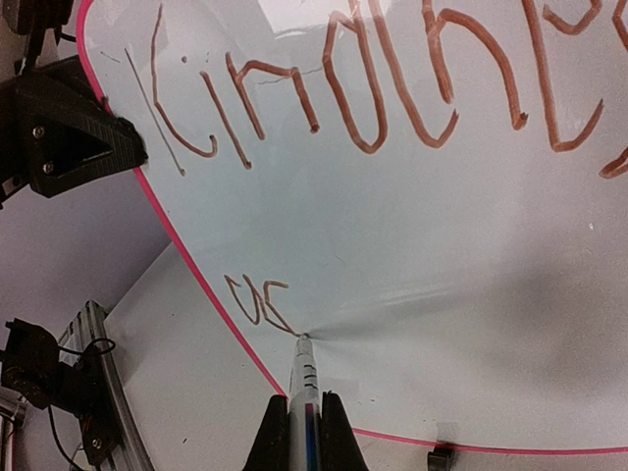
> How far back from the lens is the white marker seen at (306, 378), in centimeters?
That's 11.0cm.
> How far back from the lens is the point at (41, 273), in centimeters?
That's 43.9cm.
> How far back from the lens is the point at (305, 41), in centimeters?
That's 8.4cm.
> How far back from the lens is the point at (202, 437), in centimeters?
That's 28.8cm.
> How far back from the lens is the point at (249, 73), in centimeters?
That's 9.7cm.
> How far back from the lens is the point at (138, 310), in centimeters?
That's 47.4cm.
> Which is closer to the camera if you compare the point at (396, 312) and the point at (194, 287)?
The nearer one is the point at (396, 312).
